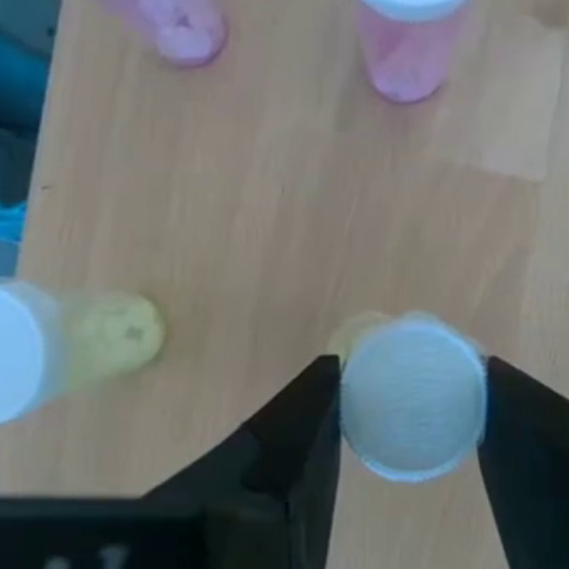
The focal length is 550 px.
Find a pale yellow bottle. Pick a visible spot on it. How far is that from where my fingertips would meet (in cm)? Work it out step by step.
Where the fingertips would meet: at (406, 377), depth ~ 10.9 cm
Pale yellow bottle: at (17, 343), depth ~ 9.7 cm
Forward = object depth - fingertip depth = 9.7 - 10.9 = -1.2 cm
Right of the fingertips ~ -7.0 cm
Down from the fingertips ~ -0.8 cm
Distance = sqrt(forward**2 + right**2 + down**2) = sqrt((-1.2)**2 + (-7.0)**2 + (-0.8)**2) = 7.1 cm
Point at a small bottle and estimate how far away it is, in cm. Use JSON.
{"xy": [410, 9], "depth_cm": 9.7}
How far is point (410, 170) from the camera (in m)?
0.157
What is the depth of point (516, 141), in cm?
15.4
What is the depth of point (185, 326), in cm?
16.1
